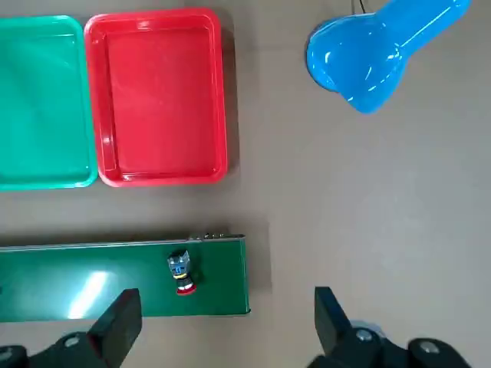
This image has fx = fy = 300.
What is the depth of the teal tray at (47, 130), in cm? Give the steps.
Real span ≈ 33.1 cm
Edges: (42, 17), (48, 188)
Span in pixels = √((48 − 42)² + (188 − 17)²) = 171 px
Depth = focal length × real span / span in pixels = 300 × 33.1 / 171 = 58.1 cm
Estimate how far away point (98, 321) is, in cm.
10.9
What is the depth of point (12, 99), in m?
0.61
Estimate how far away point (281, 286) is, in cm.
64.7
